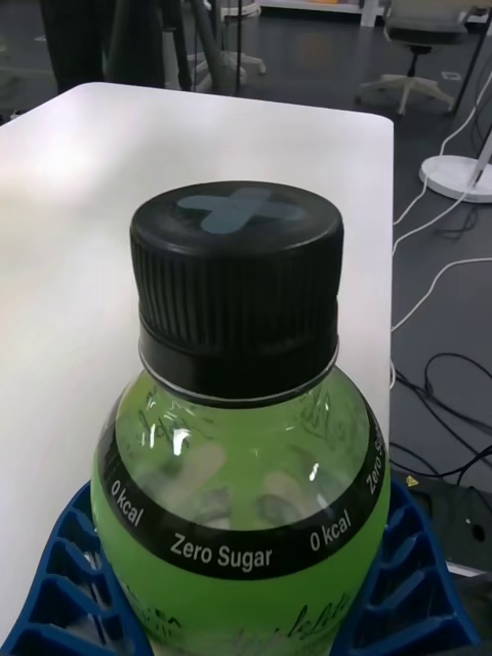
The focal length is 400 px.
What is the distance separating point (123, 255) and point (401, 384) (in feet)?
3.436

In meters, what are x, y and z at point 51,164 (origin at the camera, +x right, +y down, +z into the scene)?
(-0.261, -0.225, 0.543)

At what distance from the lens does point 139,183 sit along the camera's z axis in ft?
1.685

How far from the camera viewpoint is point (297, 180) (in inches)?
20.99

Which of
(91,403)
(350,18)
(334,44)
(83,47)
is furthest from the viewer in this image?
(350,18)

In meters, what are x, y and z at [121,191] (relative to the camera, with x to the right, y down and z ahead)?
(-0.153, -0.173, 0.499)

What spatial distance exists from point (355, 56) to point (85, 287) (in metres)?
4.564

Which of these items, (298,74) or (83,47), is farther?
(298,74)

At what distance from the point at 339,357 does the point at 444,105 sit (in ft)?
11.362

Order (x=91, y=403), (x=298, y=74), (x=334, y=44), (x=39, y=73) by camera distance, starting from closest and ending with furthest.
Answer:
(x=91, y=403) → (x=39, y=73) → (x=298, y=74) → (x=334, y=44)

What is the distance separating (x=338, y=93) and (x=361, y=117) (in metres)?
2.904

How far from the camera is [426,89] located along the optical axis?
292.3 centimetres

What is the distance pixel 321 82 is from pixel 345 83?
20.3 cm

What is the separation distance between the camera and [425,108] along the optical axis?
9.618ft

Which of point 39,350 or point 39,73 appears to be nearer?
point 39,350

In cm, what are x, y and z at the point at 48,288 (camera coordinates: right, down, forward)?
(-18.0, -3.9, 37.0)

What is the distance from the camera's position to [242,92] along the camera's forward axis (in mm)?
3154

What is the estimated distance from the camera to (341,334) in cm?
34.3

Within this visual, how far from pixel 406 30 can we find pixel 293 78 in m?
1.105

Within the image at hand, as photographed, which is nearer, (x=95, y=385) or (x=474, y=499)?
(x=95, y=385)

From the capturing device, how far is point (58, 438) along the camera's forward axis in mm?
267

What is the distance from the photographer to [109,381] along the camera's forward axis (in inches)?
11.80

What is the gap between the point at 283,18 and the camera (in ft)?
16.509
